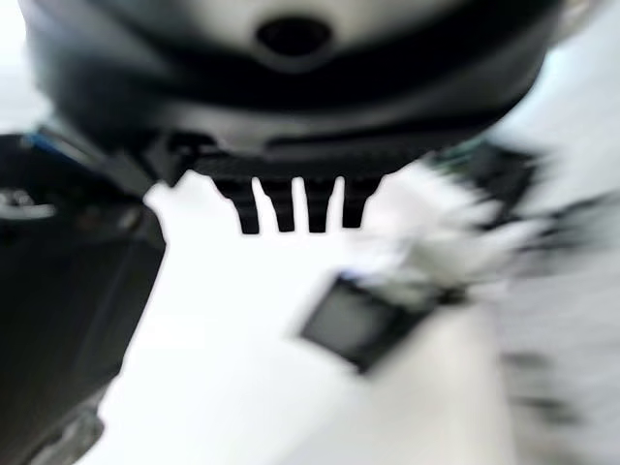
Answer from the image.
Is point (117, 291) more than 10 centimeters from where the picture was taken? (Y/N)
N
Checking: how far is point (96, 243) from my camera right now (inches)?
2.4 inches
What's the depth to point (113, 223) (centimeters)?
6.5 centimeters
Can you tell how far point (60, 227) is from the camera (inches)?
2.2 inches
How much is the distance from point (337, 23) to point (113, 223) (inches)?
2.3 inches
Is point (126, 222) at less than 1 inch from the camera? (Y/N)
N
